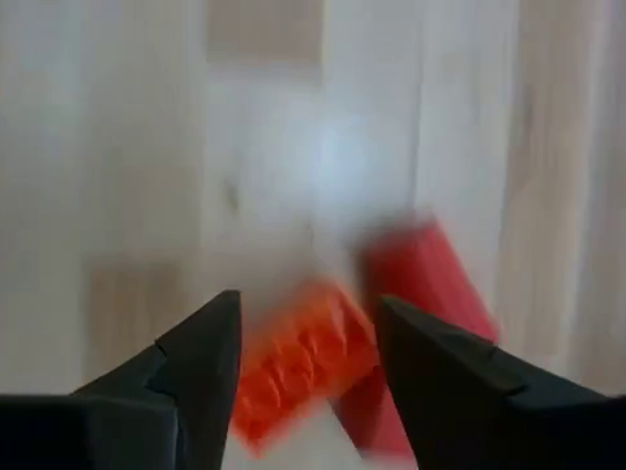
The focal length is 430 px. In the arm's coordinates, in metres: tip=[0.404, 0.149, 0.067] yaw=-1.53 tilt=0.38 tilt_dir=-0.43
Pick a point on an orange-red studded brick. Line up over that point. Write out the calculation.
Orange-red studded brick: pixel (301, 363)
Going straight down, the gripper lands at: (270, 276)
Offset right in the picture ≈ 0.009 m
Offset up in the picture ≈ -0.029 m
Picture right, in the arm's axes = (cos(yaw), sin(yaw)) = (cos(-1.53), sin(-1.53)) = (0.041, -0.999)
Picture up, in the arm's axes = (-sin(yaw), cos(yaw)) = (0.999, 0.041)
Move = offset right × picture right + offset up × picture up = 0.009 × (0.041, -0.999) + (-0.029) × (0.999, 0.041) = (-0.029, -0.010) m
New position = tip + move = (0.404, 0.149) + (-0.029, -0.010) = (0.375, 0.139) m
Distance to move = √((-0.029)² + (-0.010)²) = 0.031 m
Lined up to begin with (within 0.02 m)? 0.031 ≥ 0.02, so no
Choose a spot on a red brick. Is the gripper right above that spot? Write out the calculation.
Red brick: pixel (425, 280)
Going straight down, the gripper lands at: (270, 276)
Offset right in the picture ≈ 0.057 m
Offset up in the picture ≈ 0.001 m
Picture right, in the arm's axes = (cos(yaw), sin(yaw)) = (cos(-1.53), sin(-1.53)) = (0.041, -0.999)
Picture up, in the arm's axes = (-sin(yaw), cos(yaw)) = (0.999, 0.041)
Move = offset right × picture right + offset up × picture up = 0.057 × (0.041, -0.999) + 0.001 × (0.999, 0.041) = (0.003, -0.057) m
New position = tip + move = (0.404, 0.149) + (0.003, -0.057) = (0.407, 0.092) m
Distance to move = √(0.003² + (-0.057)²) = 0.057 m
Lined up (within 0.02 m)? 0.057 ≥ 0.02, so no
